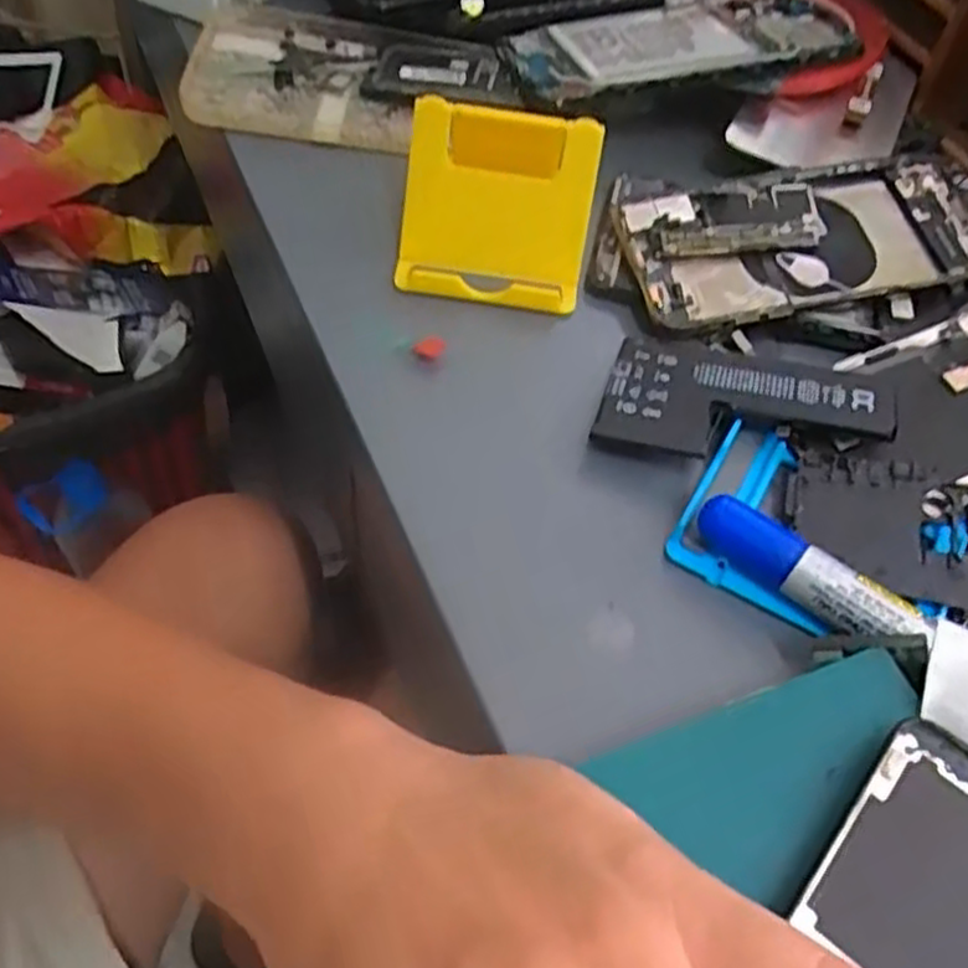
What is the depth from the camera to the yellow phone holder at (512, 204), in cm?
32.9
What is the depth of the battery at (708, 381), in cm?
30.1
